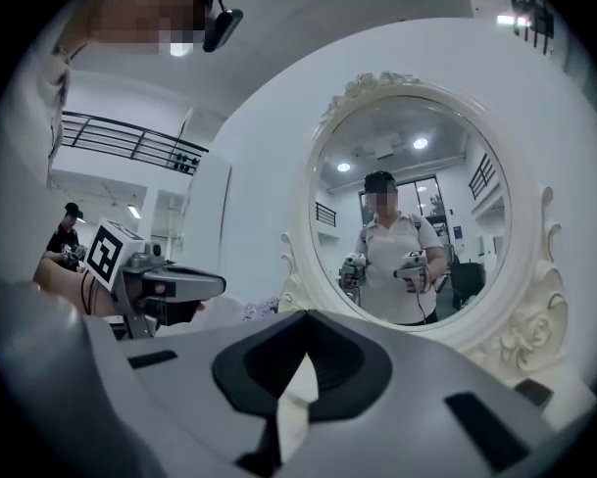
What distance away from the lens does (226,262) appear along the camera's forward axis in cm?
81.8

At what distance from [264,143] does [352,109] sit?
510 millimetres

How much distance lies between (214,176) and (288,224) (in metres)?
0.930

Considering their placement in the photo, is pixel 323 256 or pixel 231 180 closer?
pixel 323 256

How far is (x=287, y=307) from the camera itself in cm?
36.8

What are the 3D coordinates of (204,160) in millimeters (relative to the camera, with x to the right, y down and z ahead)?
(-696, -578, 925)

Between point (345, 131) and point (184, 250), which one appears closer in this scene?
point (345, 131)

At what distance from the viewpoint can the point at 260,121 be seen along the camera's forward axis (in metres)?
0.803

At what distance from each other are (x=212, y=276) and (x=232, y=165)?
1116mm

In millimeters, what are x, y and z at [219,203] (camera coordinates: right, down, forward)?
(-578, -259, 1001)

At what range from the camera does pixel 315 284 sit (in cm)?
32.2

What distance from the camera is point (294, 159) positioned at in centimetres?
48.2

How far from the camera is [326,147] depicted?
1.259 ft

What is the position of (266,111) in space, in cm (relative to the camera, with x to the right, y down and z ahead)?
(-21.9, -82.7, 78.1)

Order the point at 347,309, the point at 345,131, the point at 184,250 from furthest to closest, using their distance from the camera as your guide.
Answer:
the point at 184,250 > the point at 345,131 > the point at 347,309

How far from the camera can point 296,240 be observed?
38.2 cm

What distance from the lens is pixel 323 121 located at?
363mm

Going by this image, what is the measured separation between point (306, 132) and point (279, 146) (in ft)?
0.532

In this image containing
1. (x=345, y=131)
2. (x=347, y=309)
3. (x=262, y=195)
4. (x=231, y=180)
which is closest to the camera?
(x=347, y=309)

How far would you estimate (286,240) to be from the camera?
40.7cm

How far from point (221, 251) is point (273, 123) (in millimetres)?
819

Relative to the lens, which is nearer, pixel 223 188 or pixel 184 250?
pixel 184 250

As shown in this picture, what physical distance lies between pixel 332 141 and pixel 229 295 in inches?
32.87
